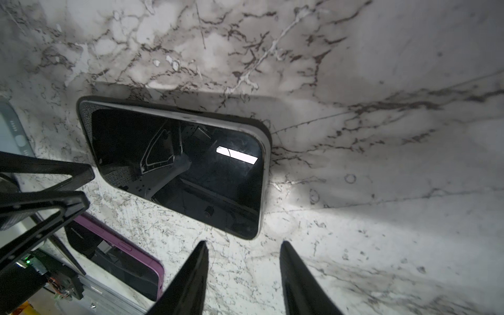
Question: From the camera's point of view, which way should the gripper move to reach the phone at (93, 240), left or right?
Answer: left

Question: Nudging the purple case at (84, 220) so it sits further from the image's vertical centre line means moving it which way, left or right?
Answer: left

Question: To tow the purple case at (84, 220) closer to the centre of the photo, which side of it should the rope be tied to, right or left?
Answer: right

